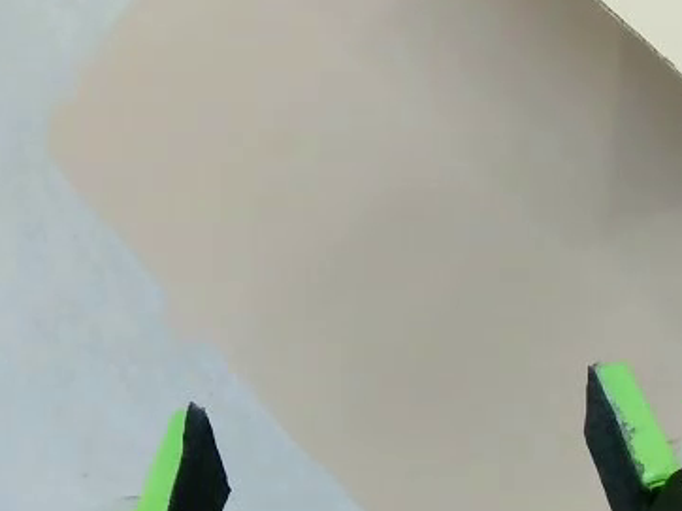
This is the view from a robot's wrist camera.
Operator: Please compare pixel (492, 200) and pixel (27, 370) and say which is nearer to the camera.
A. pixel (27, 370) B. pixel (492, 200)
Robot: B
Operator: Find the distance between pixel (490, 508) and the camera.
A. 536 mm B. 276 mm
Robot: A
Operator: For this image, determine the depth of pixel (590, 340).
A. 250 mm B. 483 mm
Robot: B
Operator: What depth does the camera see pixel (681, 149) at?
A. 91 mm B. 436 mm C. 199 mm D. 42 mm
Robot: B
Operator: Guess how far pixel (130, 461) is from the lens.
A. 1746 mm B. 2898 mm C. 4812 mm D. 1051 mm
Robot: A
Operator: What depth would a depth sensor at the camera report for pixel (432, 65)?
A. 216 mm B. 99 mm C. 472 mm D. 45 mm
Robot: C
